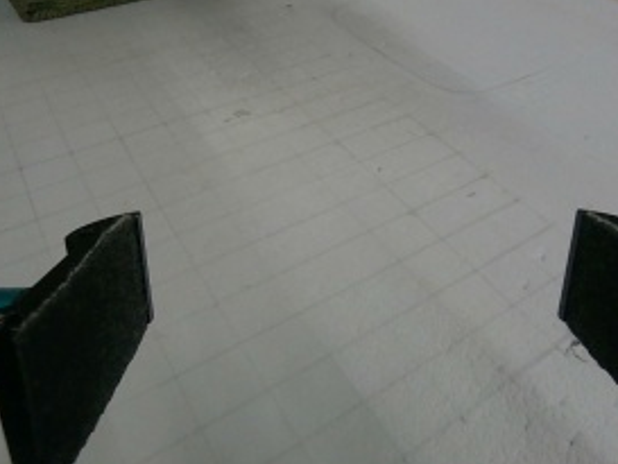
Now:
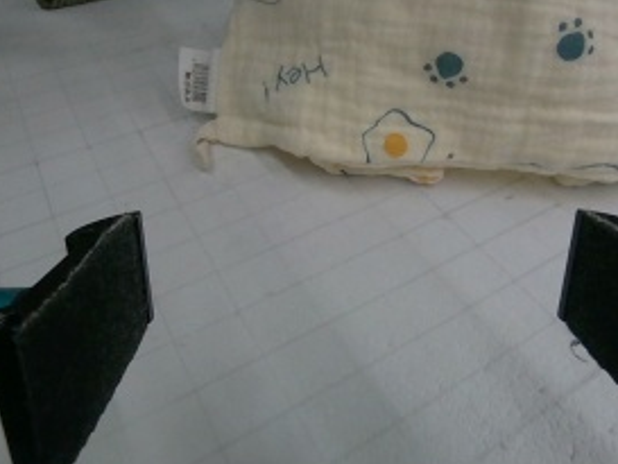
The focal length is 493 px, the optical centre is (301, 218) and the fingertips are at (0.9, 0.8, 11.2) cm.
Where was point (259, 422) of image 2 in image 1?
[235, 404]
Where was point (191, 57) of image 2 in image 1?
[169, 68]
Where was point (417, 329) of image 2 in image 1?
[384, 316]
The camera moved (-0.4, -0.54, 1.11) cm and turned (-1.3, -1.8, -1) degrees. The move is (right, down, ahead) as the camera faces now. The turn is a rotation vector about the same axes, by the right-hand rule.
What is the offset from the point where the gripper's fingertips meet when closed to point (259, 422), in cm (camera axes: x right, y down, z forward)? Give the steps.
Same point in image 1: (235, 404)
Lens distortion: small
With the camera's turn undone = (235, 404) rotated by (1.3, 1.8, 1) degrees = (248, 390)
Disparity in y = 390 - 422 = -32 px
Pixels from centre = 390 - 218 = 172 px
Depth = (focal length · move down - pixels from centre · move ahead) / disparity = (493 · (-0.54) - 172 · 1.11) / (-32) = (-266.22 - 190.92) / (-32) = -457.14 / (-32) = 14.3 cm
Right of the camera = (x - centre x) · depth / focal length = (259 - 301) · 14.3 / 493 = -1.2 cm
Down from the camera = (y - centre y) · depth / focal length = (422 - 218) · 14.3 / 493 = 5.9 cm
Offset = (right, down, depth) - fingertips = (-1.2, 5.9, 14.3) - (0.9, 0.8, 11.2) = (-2.1, 5.1, 3.1) cm
Between the fingers? no
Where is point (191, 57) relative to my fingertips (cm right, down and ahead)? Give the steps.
Same point in image 1: (169, 68)
Lens distortion: small
With the camera's turn undone = (169, 68) rotated by (1.3, 1.8, 1) degrees = (187, 55)
Disparity in x = 187 - 191 = -4 px, too small to triangulate
Estimated depth ≈ 24.5 cm
Right of the camera = (x - centre x) · depth / focal length = (191 - 301) · 24.5 / 493 = -5.5 cm
Down from the camera = (y - centre y) · depth / focal length = (57 - 218) · 24.5 / 493 = -8.0 cm
Offset = (right, down, depth) - fingertips = (-5.5, -8.0, 24.5) - (0.9, 0.8, 11.2) = (-6.4, -8.8, 13.3) cm
Between the fingers? no
